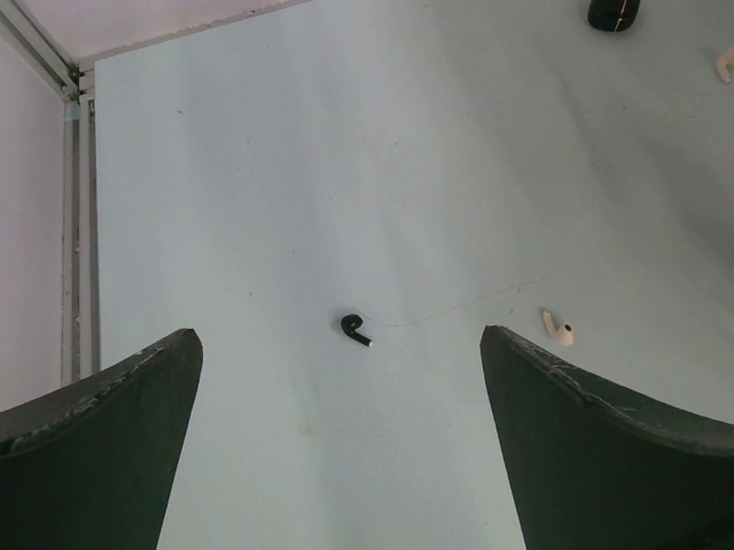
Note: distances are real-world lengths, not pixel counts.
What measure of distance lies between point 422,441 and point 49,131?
0.530 metres

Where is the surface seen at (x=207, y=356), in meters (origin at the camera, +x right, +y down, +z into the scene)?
(-0.138, 0.071, 0.419)

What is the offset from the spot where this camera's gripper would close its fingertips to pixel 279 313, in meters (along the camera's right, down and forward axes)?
(-0.068, 0.014, 0.279)

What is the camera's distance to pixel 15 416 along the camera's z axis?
8.1 cm

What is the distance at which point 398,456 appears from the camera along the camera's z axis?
1.239ft

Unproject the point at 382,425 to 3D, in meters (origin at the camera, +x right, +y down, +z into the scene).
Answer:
(0.012, 0.118, 0.387)

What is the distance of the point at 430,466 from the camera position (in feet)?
1.225

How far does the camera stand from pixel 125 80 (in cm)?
54.7

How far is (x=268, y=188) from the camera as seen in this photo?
1.563 feet

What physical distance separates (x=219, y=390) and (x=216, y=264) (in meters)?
0.116

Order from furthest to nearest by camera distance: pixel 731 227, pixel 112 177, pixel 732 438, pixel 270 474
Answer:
pixel 112 177 > pixel 731 227 > pixel 270 474 > pixel 732 438

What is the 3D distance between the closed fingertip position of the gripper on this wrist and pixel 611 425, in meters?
0.084

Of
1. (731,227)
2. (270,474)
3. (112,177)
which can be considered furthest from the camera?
(112,177)

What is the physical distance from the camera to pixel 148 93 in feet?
1.760

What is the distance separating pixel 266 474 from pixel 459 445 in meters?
0.151

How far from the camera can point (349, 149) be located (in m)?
0.484

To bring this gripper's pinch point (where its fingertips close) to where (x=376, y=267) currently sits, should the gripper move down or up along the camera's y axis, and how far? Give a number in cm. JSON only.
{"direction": "up", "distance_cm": 2.6}

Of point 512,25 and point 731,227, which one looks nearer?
point 731,227

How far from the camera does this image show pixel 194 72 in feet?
1.775

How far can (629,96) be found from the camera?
18.83 inches

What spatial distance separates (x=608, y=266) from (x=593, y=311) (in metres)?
0.043

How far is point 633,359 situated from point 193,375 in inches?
14.09

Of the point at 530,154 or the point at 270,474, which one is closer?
the point at 270,474

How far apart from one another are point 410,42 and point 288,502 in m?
0.461

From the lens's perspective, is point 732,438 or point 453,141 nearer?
point 732,438

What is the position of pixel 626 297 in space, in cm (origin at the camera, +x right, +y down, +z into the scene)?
(21.0, 1.8, 40.8)

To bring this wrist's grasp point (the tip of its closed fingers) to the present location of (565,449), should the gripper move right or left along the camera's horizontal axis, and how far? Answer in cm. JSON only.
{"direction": "right", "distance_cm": 4.6}
